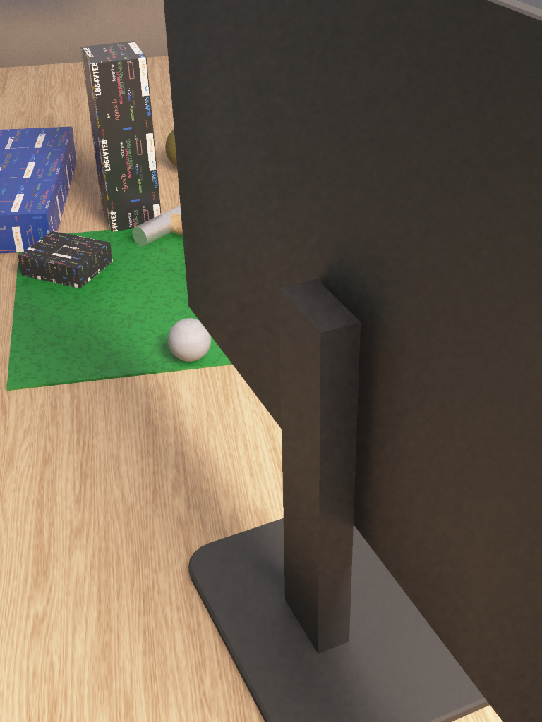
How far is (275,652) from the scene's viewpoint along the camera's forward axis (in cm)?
68.6

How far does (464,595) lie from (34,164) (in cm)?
98.6

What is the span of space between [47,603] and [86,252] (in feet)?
1.708

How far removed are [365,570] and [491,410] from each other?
340mm

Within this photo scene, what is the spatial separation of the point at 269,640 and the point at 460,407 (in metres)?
0.305

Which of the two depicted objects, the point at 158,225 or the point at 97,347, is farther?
the point at 158,225

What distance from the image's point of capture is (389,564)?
0.593 m

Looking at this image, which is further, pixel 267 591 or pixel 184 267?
pixel 184 267

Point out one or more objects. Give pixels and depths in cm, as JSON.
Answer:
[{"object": "ball", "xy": [189, 340], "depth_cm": 97.6}]

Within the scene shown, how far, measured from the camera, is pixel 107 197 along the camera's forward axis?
1228 millimetres

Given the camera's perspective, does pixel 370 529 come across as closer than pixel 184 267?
Yes

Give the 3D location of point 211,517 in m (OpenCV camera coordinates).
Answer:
(-0.050, 0.132, 0.815)

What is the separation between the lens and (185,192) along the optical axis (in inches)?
31.00

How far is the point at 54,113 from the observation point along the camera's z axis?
5.364ft

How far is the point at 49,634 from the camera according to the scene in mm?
716

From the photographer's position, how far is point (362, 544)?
77.1 centimetres

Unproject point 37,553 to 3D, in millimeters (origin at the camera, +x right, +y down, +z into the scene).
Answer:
(-189, 157, 785)

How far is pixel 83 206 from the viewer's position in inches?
52.27
